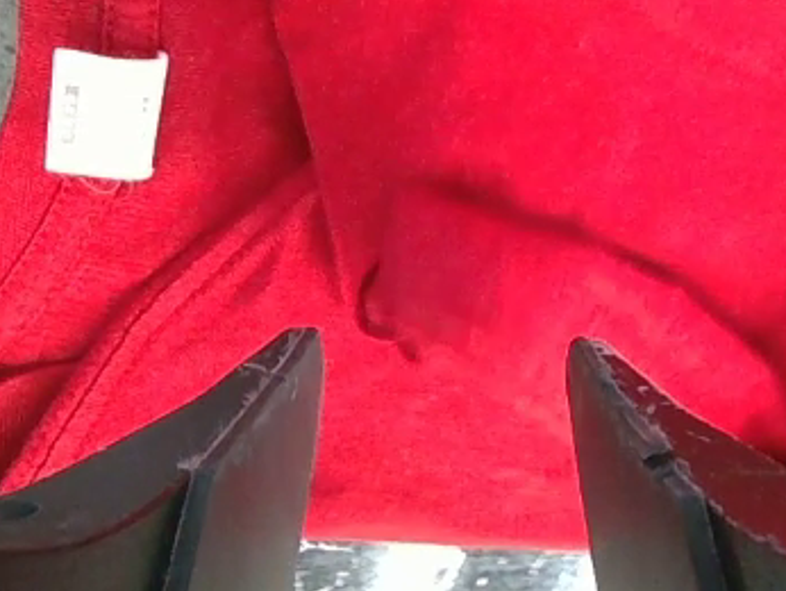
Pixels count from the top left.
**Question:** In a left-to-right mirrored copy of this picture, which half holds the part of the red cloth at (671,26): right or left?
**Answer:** left

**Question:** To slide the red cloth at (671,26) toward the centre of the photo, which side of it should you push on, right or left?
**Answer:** right

